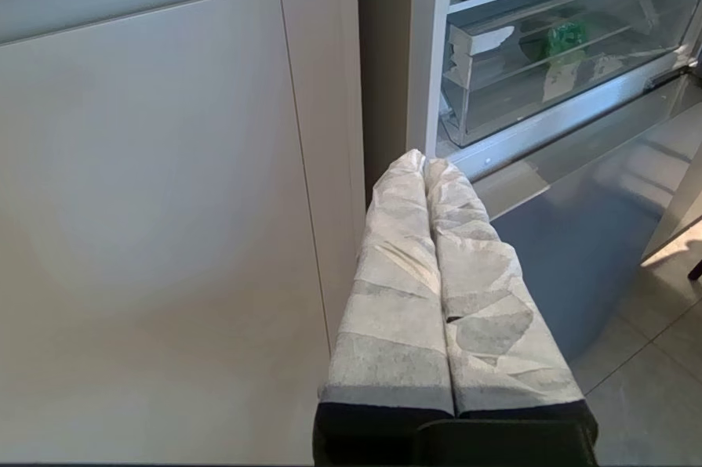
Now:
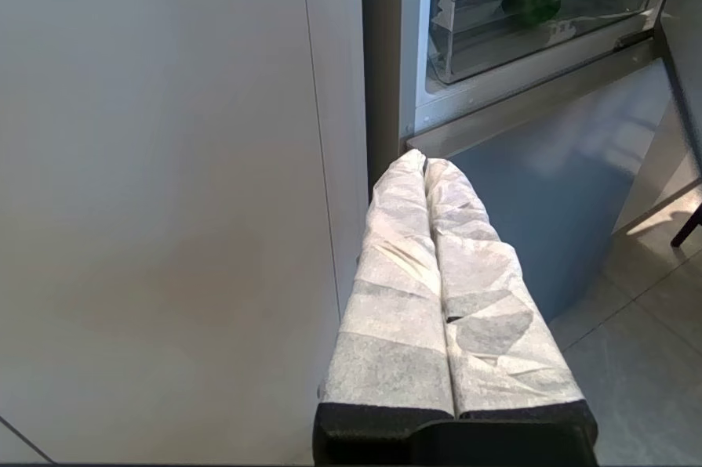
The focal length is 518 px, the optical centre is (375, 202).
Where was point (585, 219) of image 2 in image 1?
[605, 269]
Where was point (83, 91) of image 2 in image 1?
[4, 195]
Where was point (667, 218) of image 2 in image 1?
[683, 247]
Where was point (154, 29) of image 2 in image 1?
[95, 114]
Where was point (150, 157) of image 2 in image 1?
[100, 260]
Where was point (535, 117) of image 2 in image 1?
[560, 177]
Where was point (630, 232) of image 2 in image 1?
[644, 263]
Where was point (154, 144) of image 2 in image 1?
[104, 245]
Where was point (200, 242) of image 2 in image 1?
[169, 341]
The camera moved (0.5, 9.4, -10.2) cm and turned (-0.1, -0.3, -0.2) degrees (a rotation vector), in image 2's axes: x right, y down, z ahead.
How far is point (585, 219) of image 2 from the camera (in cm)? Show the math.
Match in image 1: (605, 269)
Lens distortion: small
Without the rotation = (605, 269) rotated by (0.1, 0.3, 0.2) degrees = (608, 269)
Shift in y = 269 - 219 = 50 px
Pixels from centre = 269 - 202 = 67 px
Depth = (focal length × move down - pixels from centre × move ahead) / shift = (518 × 9.4 - 67 × (-10.2)) / 50 = (4869.2 - (-683.4)) / 50 = 5552.6 / 50 = 111.1 cm
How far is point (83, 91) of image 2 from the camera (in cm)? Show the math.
Match in image 1: (4, 195)
Lens distortion: small
Without the rotation = (4, 195) rotated by (0.1, 0.3, 0.2) degrees = (8, 193)
Shift in y = 193 - 91 = 102 px
Pixels from centre = 193 - 202 = -9 px
Depth = (focal length × move down - pixels from centre × move ahead) / shift = (518 × 9.4 - (-9) × (-10.2)) / 102 = (4869.2 - 91.8) / 102 = 4777.4 / 102 = 46.8 cm
